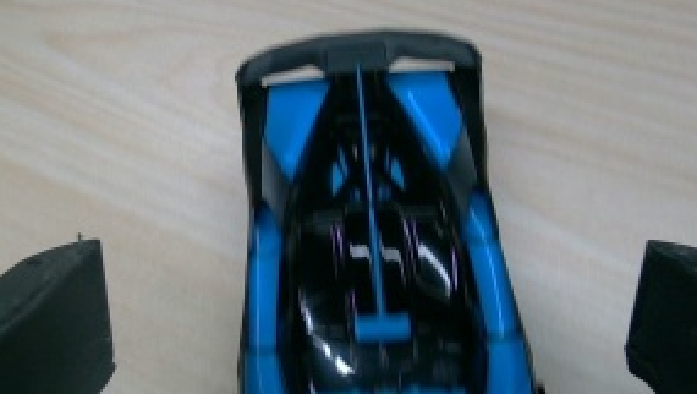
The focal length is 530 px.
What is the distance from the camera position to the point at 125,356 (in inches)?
5.57

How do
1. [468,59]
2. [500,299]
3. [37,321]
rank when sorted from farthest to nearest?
[468,59], [500,299], [37,321]

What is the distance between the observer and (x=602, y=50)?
19.6cm

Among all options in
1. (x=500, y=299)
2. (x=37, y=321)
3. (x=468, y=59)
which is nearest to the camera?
(x=37, y=321)

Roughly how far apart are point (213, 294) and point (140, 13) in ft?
0.43

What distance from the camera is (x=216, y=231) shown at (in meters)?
0.16

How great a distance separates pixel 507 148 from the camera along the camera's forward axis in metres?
0.17

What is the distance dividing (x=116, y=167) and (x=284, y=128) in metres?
0.07

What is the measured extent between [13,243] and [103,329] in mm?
109

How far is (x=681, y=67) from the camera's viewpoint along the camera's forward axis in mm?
191

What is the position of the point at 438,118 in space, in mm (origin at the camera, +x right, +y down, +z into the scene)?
(23, -20, 141)

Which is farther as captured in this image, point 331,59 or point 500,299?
point 331,59

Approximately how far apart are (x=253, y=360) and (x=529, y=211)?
9.4 cm

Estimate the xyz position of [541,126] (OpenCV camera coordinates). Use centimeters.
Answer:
(6.3, -2.3, 17.9)

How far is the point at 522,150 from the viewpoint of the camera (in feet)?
0.57

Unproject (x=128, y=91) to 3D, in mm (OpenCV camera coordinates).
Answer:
(-81, -39, 194)

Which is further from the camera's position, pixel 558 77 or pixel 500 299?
pixel 558 77

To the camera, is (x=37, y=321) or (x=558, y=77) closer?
(x=37, y=321)

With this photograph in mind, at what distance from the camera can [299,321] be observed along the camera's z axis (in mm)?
118

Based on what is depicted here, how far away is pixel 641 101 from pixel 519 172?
0.05 meters

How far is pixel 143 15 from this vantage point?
0.22m

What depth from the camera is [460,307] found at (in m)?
0.12

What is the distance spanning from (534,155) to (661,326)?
0.331 ft
